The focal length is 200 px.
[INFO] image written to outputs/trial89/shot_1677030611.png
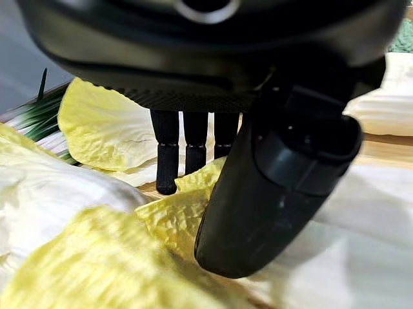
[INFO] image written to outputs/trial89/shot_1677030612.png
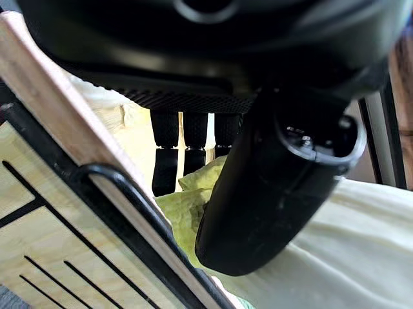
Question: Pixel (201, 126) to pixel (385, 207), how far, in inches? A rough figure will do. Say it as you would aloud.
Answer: Four inches.

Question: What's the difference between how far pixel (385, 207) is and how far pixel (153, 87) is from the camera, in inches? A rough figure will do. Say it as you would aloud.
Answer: One inch.

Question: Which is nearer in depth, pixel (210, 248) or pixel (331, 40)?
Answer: Pixel (331, 40).

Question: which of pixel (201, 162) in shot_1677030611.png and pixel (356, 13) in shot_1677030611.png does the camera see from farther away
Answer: Pixel (201, 162) in shot_1677030611.png.

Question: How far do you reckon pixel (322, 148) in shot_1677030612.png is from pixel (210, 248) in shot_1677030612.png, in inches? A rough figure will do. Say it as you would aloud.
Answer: Two inches.

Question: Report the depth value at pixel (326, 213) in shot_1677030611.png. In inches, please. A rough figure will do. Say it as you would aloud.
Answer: Five inches.

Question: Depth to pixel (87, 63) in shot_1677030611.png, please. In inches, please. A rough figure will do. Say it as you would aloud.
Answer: Two inches.

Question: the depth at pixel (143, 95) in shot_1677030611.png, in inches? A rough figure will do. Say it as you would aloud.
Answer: Three inches.

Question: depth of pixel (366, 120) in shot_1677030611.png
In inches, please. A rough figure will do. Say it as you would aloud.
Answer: Seven inches.

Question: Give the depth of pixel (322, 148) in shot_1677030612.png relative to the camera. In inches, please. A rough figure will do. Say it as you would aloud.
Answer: Two inches.

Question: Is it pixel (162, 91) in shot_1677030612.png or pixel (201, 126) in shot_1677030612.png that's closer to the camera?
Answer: Pixel (162, 91) in shot_1677030612.png.

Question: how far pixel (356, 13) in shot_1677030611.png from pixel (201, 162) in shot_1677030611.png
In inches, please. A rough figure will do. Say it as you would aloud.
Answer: Five inches.

